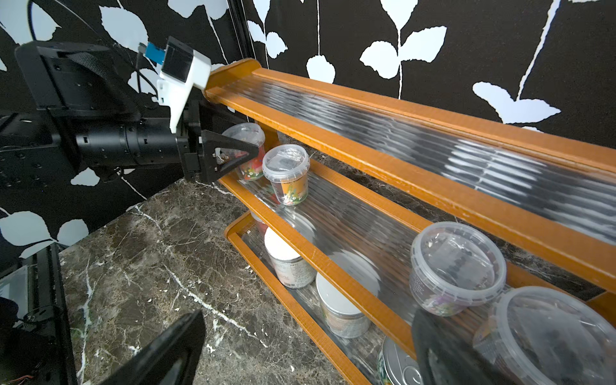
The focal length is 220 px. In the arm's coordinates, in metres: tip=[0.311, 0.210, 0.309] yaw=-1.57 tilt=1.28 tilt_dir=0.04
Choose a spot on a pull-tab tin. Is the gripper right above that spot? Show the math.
Pull-tab tin: pixel (397, 366)
Where the gripper would land: below the picture
Gap right in the picture ≈ 0.084 m
Gap up in the picture ≈ 0.025 m
Picture right, in the arm's axes = (cos(yaw), sin(yaw)) = (cos(-1.57), sin(-1.57)) = (0.001, -1.000)
Picture up, in the arm's axes = (-sin(yaw), cos(yaw)) = (1.000, 0.001)
Move = gap right · picture right + gap up · picture up = 0.084 · (0.001, -1.000) + 0.025 · (1.000, 0.001) = (0.025, -0.084) m
Goal = tip + move = (0.311, 0.210) + (0.025, -0.084) = (0.336, 0.126) m
Length of the move = √(0.025² + (-0.084)²) = 0.088 m
Lined up (within 0.02 m)? 0.088 ≥ 0.02, so no
